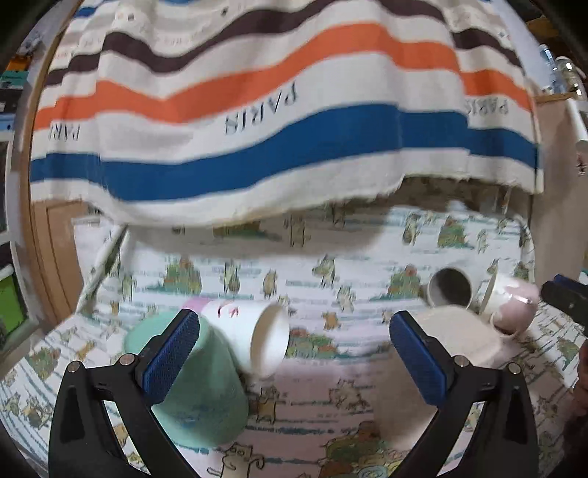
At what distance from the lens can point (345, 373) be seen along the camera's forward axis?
20.7 centimetres

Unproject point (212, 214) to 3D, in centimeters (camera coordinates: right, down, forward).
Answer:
(-10.3, -3.9, 27.5)

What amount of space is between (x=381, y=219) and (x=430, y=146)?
0.149 meters

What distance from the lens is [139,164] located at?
260 millimetres

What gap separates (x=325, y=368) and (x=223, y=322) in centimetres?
11.9

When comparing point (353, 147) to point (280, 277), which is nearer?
point (353, 147)

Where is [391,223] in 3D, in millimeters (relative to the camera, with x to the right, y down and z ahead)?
(166, -38, 351)

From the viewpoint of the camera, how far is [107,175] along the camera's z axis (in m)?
0.246

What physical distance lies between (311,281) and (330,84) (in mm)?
290

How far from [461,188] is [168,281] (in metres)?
0.731

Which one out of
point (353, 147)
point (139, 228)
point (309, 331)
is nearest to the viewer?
point (353, 147)

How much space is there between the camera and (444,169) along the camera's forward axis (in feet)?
0.913

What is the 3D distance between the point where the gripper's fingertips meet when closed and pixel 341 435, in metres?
0.128

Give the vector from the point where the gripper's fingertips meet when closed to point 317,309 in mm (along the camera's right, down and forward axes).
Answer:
(38, 63, 205)

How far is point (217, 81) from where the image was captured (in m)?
0.270

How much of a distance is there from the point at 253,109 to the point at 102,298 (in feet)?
1.410

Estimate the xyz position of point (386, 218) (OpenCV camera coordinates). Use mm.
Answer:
(154, -45, 350)

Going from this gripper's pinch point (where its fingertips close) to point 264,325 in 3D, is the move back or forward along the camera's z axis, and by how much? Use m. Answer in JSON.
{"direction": "forward", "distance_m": 0.111}

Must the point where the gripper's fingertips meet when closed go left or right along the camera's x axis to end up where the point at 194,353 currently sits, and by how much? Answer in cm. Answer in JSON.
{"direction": "left", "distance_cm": 6.0}

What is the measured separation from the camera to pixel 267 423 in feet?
0.482

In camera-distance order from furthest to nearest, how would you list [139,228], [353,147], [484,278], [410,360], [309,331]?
[484,278], [139,228], [309,331], [353,147], [410,360]

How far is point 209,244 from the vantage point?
1.165 ft

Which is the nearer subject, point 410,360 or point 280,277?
point 410,360

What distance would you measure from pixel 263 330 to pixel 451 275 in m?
0.331

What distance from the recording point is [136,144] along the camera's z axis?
0.252 metres

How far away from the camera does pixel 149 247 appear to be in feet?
1.148
